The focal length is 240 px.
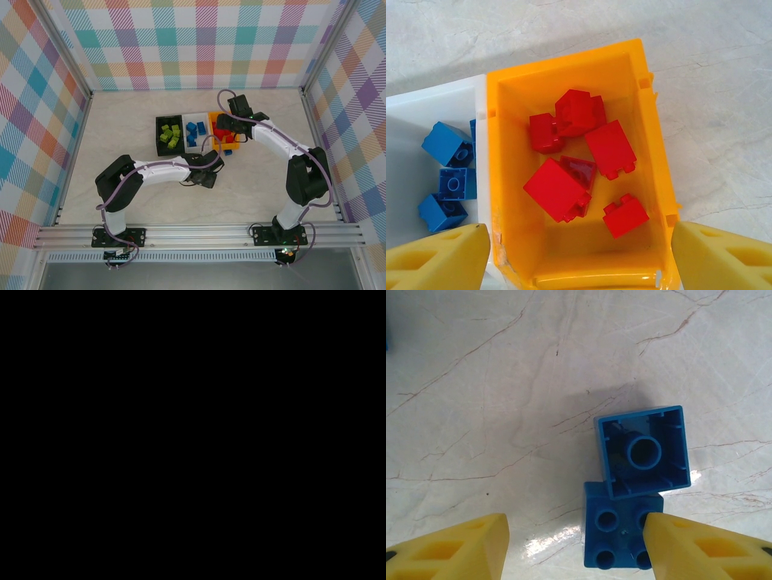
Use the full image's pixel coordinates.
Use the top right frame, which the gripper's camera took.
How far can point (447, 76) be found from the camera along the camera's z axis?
0.292 m

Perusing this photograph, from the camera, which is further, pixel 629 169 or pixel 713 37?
pixel 713 37

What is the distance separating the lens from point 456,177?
0.777 feet

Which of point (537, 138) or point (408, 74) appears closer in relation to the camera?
point (537, 138)

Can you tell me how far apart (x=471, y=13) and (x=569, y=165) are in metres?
0.244

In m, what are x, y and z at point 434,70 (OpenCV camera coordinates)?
(-0.180, -0.097, 0.299)

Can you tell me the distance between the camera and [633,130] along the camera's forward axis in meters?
0.221

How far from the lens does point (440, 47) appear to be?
304 millimetres

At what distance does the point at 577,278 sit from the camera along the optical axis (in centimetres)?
17.4

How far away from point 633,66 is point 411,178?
232mm

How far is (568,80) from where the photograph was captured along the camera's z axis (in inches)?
7.27

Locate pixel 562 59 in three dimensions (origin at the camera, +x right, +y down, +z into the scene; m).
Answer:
(-0.010, -0.065, 0.176)

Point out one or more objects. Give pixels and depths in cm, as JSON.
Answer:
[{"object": "orange-yellow bin", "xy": [516, 241], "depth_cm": 17.5}]

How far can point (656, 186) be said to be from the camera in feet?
0.481

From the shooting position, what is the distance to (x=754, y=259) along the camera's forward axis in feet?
0.228

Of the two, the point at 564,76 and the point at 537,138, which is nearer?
the point at 564,76

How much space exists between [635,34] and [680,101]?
0.087m

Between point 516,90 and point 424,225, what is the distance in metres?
0.172
